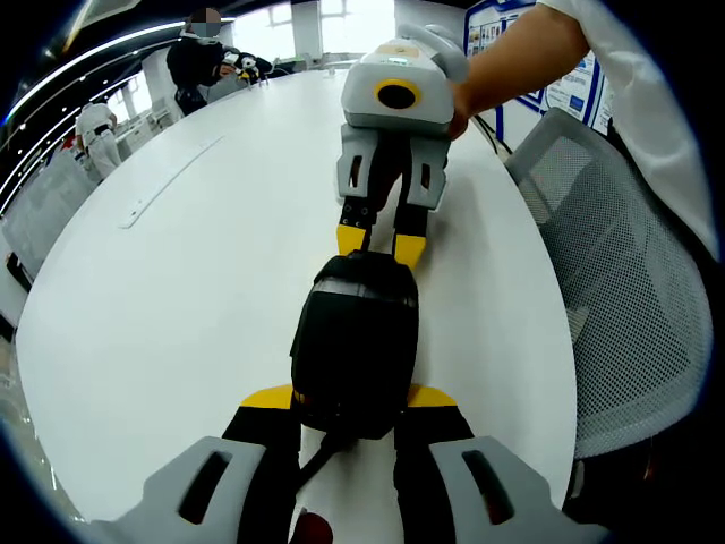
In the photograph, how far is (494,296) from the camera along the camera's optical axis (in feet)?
0.59

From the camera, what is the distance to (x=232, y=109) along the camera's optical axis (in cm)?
62.2

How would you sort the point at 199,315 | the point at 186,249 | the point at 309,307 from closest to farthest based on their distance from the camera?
the point at 309,307 → the point at 199,315 → the point at 186,249

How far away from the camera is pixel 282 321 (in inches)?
6.63

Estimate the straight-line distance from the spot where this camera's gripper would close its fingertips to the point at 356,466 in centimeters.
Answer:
5.5

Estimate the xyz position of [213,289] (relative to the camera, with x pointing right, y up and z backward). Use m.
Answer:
(-0.127, -0.011, -0.183)

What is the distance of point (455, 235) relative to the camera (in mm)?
220

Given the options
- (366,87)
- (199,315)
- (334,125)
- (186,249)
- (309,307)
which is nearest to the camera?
(309,307)

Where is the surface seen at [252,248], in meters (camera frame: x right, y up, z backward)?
(-0.100, 0.026, -0.210)

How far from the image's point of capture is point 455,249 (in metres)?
0.21

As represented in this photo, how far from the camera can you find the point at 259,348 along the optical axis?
0.508ft

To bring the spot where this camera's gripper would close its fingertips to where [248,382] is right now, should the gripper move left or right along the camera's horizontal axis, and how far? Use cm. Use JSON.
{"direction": "left", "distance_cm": 7.8}

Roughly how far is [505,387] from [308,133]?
46.8 centimetres

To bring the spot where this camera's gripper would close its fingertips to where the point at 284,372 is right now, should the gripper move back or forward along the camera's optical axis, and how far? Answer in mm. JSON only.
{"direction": "forward", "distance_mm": 31}

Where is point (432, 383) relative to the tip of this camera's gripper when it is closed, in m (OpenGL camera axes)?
(0.045, -0.012, -0.026)

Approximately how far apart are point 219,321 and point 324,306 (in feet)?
0.45

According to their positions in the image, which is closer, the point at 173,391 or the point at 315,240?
the point at 173,391

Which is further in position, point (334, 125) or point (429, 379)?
point (334, 125)

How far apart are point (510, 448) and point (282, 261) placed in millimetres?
234

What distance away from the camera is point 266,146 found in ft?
1.16

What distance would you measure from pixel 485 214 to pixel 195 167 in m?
0.48

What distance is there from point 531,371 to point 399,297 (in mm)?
151

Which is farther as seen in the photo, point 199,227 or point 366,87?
point 199,227

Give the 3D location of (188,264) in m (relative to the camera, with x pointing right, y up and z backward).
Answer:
(-0.173, 0.012, -0.200)

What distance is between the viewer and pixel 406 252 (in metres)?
0.17

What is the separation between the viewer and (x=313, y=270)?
0.20 meters

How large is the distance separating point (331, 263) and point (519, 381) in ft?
0.53
